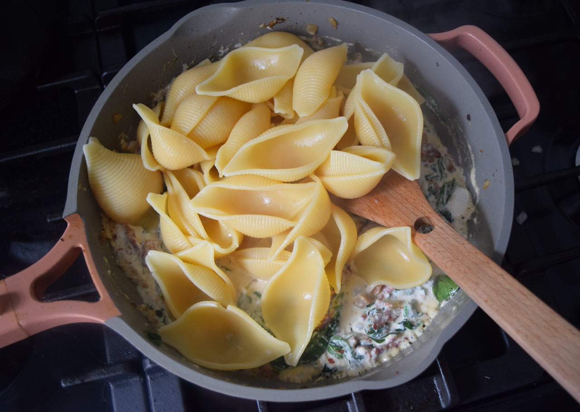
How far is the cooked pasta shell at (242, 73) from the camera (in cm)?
29.2
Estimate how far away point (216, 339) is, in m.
0.26
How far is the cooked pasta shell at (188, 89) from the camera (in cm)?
29.5
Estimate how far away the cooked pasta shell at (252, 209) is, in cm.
27.0
